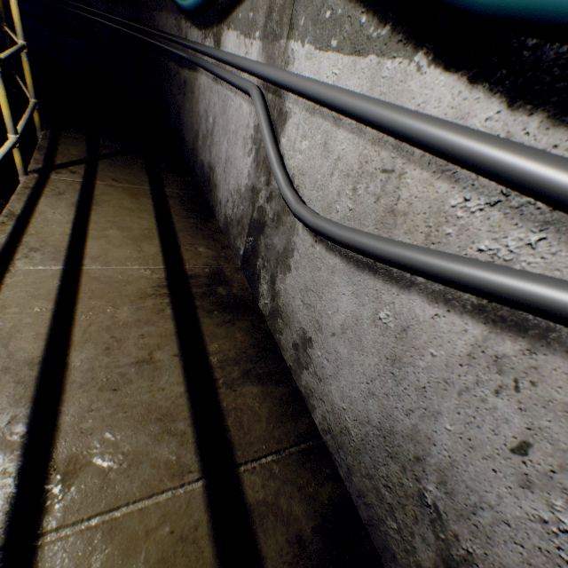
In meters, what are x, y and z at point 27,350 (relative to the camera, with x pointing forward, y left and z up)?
(1.16, 1.05, -0.27)

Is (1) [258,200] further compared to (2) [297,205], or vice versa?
(1) [258,200]

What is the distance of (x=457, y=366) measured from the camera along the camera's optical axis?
0.69 meters

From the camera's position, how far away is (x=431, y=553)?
77 cm

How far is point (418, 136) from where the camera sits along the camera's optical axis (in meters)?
0.64

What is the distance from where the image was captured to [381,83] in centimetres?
84

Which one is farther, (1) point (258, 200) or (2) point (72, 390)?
(1) point (258, 200)

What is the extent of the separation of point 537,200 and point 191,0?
2873 millimetres

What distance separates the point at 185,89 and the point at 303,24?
2605 millimetres

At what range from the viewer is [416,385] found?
0.79 meters

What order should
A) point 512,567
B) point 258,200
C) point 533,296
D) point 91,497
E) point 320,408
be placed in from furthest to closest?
1. point 258,200
2. point 320,408
3. point 91,497
4. point 512,567
5. point 533,296

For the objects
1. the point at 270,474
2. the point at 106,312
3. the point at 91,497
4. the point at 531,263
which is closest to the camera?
the point at 531,263

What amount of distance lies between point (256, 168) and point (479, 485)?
1.69 metres

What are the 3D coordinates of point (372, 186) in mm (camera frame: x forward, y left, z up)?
(896, -279, 307)

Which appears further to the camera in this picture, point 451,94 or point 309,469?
point 309,469

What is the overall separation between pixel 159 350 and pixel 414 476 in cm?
111

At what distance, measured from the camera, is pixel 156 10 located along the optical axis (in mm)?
3365

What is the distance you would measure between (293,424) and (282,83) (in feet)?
4.74

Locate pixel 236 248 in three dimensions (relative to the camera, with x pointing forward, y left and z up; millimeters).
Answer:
(2102, 351, 266)

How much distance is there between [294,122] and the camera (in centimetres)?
129

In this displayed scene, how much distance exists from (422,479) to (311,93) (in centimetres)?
127

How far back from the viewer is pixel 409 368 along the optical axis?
809mm

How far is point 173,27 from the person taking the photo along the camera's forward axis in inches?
124
